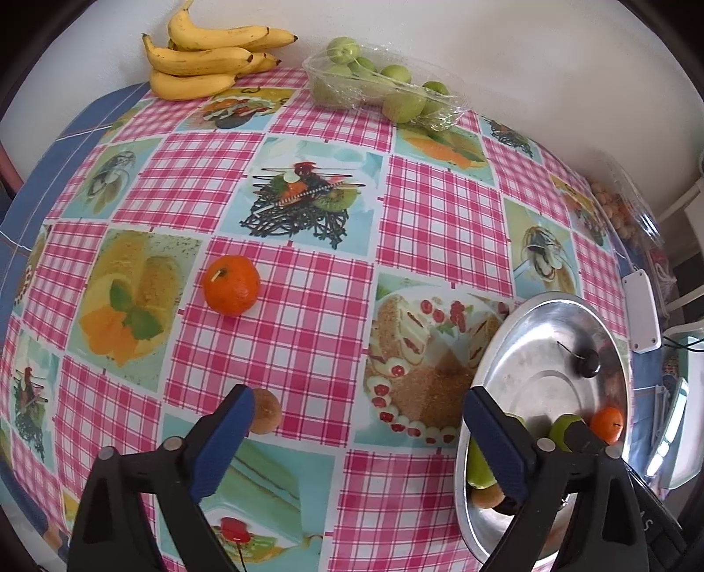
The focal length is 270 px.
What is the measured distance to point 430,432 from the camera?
0.526 ft

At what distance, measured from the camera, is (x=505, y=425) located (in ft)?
0.243

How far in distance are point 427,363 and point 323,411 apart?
75 millimetres

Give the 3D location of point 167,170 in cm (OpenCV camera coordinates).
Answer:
(-18.3, -13.5, 18.8)

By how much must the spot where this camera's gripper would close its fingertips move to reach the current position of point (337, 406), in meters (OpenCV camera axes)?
(-0.012, 0.024, 0.026)

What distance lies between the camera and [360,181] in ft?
0.697

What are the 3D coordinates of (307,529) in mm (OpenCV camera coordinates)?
(-31, 138, 126)

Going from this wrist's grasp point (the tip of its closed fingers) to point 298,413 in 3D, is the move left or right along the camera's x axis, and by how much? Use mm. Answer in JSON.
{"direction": "left", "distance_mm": 35}

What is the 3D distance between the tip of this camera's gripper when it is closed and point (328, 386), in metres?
0.036

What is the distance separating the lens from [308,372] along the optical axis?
0.161 m

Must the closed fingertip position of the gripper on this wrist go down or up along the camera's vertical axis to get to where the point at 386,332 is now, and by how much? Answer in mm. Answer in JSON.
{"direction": "up", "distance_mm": 20}

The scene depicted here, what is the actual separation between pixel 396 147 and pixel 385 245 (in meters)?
0.121

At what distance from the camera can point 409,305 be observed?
18.4cm

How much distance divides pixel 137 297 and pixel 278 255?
0.380 feet

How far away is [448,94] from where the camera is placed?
0.252m

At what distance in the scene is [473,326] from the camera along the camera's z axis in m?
0.189

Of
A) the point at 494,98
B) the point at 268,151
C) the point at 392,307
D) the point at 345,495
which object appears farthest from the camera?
the point at 494,98

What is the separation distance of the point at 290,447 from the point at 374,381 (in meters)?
0.067

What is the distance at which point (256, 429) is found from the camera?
128 mm

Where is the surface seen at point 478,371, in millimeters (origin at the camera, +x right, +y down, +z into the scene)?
(71, 36, 144)

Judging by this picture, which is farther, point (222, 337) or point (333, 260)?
point (333, 260)

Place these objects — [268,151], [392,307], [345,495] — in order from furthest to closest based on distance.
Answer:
[268,151]
[392,307]
[345,495]

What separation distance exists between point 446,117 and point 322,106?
0.137 metres

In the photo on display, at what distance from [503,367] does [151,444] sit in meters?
0.259

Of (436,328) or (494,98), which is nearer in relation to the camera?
(436,328)

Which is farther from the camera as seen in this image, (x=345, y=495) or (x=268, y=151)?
(x=268, y=151)

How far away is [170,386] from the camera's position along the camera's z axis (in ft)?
0.460
